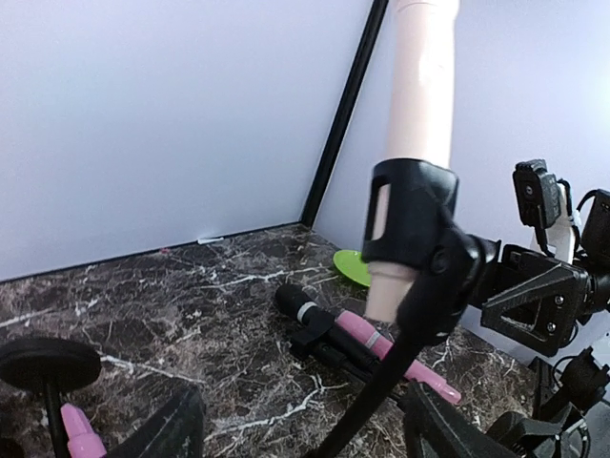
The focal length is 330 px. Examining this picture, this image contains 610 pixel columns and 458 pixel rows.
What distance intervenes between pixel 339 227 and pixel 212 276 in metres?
0.453

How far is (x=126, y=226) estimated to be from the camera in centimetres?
52.2

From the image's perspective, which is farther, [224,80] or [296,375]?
[224,80]

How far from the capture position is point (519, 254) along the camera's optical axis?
0.255 metres

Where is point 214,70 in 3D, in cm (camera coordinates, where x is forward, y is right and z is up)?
(50.9, -14.3, 27.8)

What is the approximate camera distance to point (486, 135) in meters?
0.623

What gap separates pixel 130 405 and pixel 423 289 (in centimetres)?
33.4

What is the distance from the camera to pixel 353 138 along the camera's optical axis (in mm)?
844

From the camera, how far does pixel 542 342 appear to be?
0.180 m

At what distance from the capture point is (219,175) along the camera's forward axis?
2.095 ft

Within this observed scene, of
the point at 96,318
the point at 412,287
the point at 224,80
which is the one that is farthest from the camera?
the point at 224,80

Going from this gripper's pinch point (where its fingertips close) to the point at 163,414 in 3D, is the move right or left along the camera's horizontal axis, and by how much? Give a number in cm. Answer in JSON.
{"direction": "left", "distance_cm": 4.1}

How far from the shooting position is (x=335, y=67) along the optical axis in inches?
28.99

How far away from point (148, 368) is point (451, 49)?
0.421 meters

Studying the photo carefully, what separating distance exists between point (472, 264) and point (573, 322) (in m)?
0.178

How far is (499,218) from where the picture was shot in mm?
631

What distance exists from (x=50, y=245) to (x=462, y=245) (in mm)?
549

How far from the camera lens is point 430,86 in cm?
13.8

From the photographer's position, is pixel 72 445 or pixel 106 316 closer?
pixel 72 445

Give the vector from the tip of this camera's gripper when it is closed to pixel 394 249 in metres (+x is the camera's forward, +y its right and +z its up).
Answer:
(0.036, 0.037, 0.046)

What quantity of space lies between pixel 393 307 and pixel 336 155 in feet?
2.585

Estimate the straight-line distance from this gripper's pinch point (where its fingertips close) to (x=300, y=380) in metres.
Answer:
0.344

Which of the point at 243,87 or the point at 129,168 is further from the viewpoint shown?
the point at 243,87

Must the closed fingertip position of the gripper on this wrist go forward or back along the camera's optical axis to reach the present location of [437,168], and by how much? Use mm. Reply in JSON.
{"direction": "forward", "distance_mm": 38}

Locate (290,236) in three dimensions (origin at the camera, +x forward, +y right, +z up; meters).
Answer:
(0.794, -0.017, -0.014)

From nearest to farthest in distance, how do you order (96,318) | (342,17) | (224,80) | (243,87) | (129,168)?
1. (96,318)
2. (129,168)
3. (224,80)
4. (243,87)
5. (342,17)

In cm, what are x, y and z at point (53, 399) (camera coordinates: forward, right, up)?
(21.2, -22.1, -15.3)
